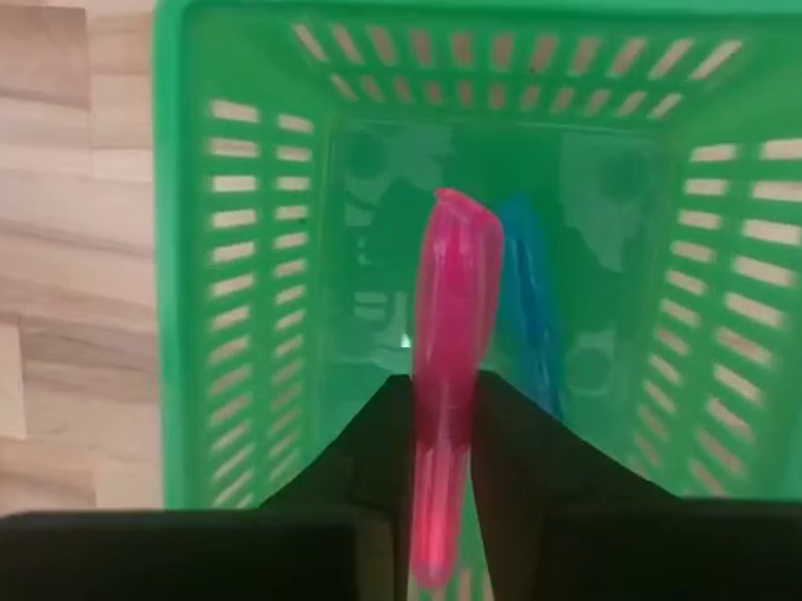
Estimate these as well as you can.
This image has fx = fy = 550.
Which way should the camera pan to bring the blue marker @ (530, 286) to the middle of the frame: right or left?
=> right
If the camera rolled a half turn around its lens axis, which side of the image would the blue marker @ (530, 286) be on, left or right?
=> left
